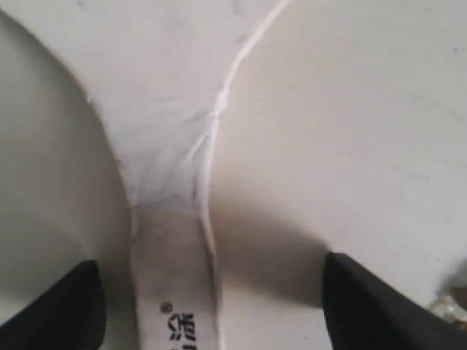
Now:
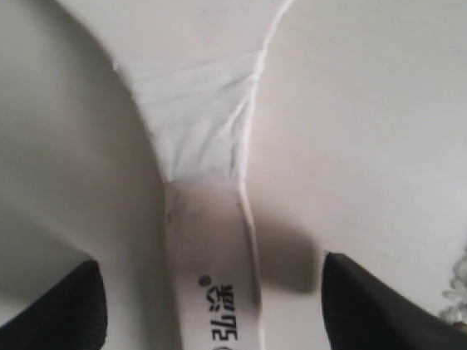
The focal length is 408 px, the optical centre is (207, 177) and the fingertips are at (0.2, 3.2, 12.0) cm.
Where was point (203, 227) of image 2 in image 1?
[166, 252]
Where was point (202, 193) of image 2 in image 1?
[165, 219]
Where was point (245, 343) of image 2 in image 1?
out of view
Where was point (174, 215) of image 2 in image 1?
[139, 240]
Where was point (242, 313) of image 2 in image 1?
[203, 344]
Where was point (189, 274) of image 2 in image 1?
[151, 300]
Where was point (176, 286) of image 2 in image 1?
[138, 311]
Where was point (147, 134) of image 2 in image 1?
[115, 161]
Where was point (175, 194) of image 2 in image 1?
[140, 218]
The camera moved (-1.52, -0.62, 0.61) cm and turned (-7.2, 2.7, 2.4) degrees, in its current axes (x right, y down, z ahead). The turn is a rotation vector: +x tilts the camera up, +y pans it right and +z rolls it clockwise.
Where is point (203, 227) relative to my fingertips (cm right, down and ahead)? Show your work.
In image 1: (166, 252)
Lens distortion: small
With the camera's turn undone = (166, 252) rotated by (7.2, -2.7, -2.4) degrees = (149, 202)
Parallax in x = 149 - 203 = -54 px
Pixels from centre = 149 - 207 = -58 px
Depth = (focal length × move right - pixels from centre × move ahead) / parallax = (408 × (-1.52) - (-58) × 0.61) / (-54) = (-620.16 - (-35.38)) / (-54) = -584.78 / (-54) = 10.8 cm
Right of the camera = (x - centre x) × depth / focal length = (203 - 207) × 10.8 / 408 = -0.1 cm
Down from the camera = (y - centre y) × depth / focal length = (227 - 177) × 10.8 / 408 = 1.3 cm
From the fingertips = (right, down, depth) - fingertips = (-0.1, 1.3, 10.8) - (0.2, 3.2, 12.0) = (-0.3, -1.9, -1.2) cm
Between the fingers? no
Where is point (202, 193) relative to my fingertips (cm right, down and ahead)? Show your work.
In image 1: (165, 219)
Lens distortion: small
With the camera's turn undone = (165, 219) rotated by (7.2, -2.7, -2.4) degrees = (146, 170)
Parallax in x = 146 - 202 = -56 px
Pixels from centre = 146 - 207 = -61 px
Depth = (focal length × move right - pixels from centre × move ahead) / parallax = (408 × (-1.52) - (-61) × 0.61) / (-56) = (-620.16 - (-37.21)) / (-56) = -582.95 / (-56) = 10.4 cm
Right of the camera = (x - centre x) × depth / focal length = (202 - 207) × 10.4 / 408 = -0.1 cm
Down from the camera = (y - centre y) × depth / focal length = (193 - 177) × 10.4 / 408 = 0.4 cm
From the fingertips = (right, down, depth) - fingertips = (-0.1, 0.4, 10.4) - (0.2, 3.2, 12.0) = (-0.3, -2.8, -1.6) cm
Between the fingers? no
